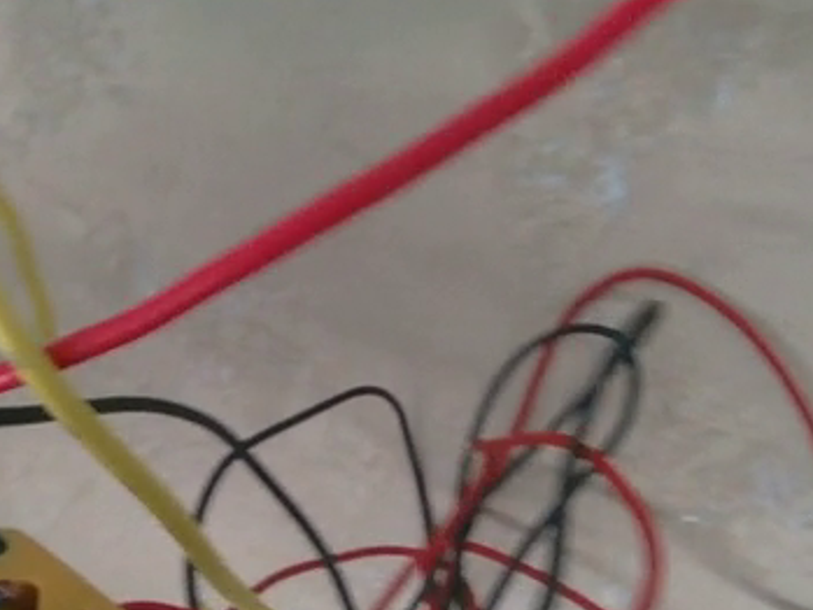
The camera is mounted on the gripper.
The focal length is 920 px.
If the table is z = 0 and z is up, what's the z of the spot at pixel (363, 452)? It's 0.0 centimeters up.
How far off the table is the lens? The camera is at 29.5 centimeters.
